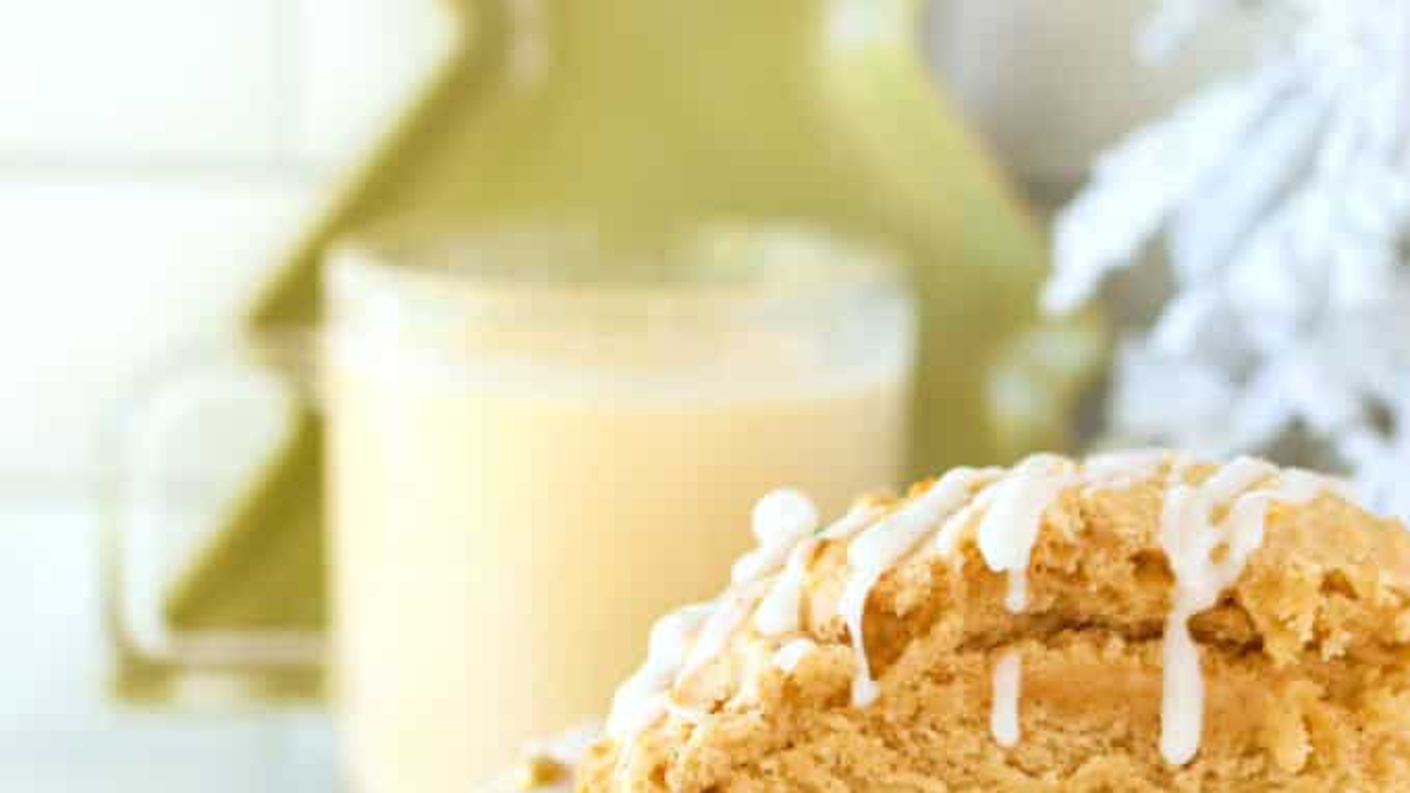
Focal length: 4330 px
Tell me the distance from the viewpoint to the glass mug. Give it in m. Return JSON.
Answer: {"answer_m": 0.64}
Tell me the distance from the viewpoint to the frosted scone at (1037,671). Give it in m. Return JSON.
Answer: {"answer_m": 0.49}
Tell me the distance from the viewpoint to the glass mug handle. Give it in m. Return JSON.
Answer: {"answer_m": 0.73}
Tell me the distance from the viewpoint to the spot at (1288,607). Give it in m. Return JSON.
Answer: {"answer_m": 0.48}
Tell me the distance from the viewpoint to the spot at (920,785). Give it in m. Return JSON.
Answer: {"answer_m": 0.49}
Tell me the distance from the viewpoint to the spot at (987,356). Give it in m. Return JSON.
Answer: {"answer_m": 0.73}
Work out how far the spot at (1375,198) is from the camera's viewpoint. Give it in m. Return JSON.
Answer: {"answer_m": 0.61}
